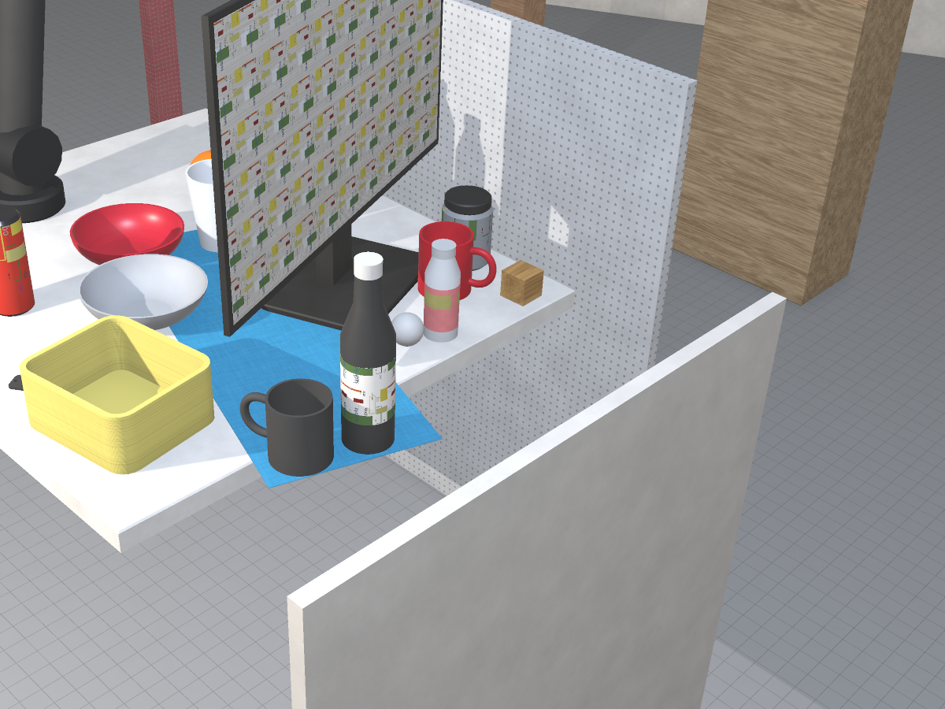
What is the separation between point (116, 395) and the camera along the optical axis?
1489 millimetres

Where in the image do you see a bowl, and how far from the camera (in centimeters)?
(144,289), 167.6 centimeters

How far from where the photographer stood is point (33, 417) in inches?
55.99

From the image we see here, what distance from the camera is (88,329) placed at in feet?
4.829

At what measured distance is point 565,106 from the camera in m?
1.893

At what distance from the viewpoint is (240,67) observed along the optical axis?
4.343ft

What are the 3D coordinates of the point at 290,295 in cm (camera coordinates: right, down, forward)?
(-23.8, -7.7, 167.9)

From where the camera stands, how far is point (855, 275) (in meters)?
3.293

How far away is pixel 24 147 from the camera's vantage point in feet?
5.832

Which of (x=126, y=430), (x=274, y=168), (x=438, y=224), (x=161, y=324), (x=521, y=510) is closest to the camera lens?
(x=521, y=510)

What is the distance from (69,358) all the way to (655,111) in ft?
2.797

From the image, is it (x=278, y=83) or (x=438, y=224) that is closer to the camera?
(x=278, y=83)

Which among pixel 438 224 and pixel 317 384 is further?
pixel 438 224

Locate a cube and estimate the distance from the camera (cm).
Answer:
(521, 283), 168.8 cm

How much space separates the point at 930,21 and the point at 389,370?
3910mm

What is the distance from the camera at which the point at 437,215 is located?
218.7 cm

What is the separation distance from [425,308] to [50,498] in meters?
1.146

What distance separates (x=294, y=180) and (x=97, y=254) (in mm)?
345

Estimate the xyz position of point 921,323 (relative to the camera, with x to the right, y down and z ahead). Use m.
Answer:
(1.089, -0.075, 3.107)
